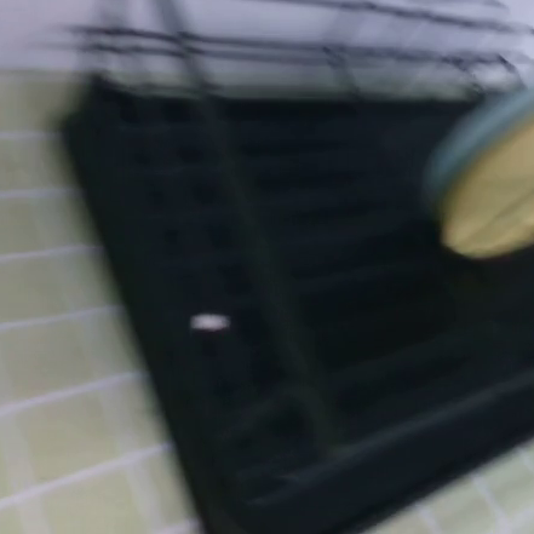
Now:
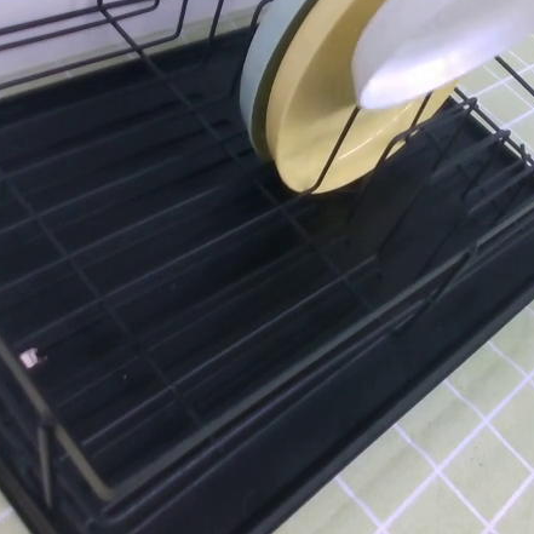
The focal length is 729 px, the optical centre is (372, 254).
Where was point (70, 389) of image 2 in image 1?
[238, 358]
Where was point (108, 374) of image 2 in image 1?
[267, 355]
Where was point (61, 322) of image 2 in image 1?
[239, 298]
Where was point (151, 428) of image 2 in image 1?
[295, 412]
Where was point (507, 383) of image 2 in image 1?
out of view
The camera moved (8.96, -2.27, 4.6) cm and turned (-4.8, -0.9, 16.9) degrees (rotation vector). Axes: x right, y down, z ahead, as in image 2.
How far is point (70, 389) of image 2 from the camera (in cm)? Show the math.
Same point in image 1: (238, 358)
Lens distortion: small
Corrected for the turn = (238, 358) rotated by (4.8, 0.9, -16.9) degrees = (278, 329)
Disparity in x = 278 − 70 = 208 px
Pixels from centre = 278 − 372 = -94 px
Depth = (focal length × move right − pixels from centre × move ahead) / disparity = (729 × 8.96 − (-94) × 4.6) / 208 = (6531.84 − (-432.4)) / 208 = 6964.24 / 208 = 33.5 cm
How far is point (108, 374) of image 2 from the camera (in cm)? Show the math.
Same point in image 1: (267, 355)
Lens distortion: small
Corrected for the turn = (267, 355) rotated by (4.8, 0.9, -16.9) degrees = (304, 318)
Disparity in x = 304 − 108 = 196 px
Pixels from centre = 304 − 372 = -68 px
Depth = (focal length × move right − pixels from centre × move ahead) / disparity = (729 × 8.96 − (-68) × 4.6) / 196 = (6531.84 − (-312.8)) / 196 = 6844.64 / 196 = 34.9 cm
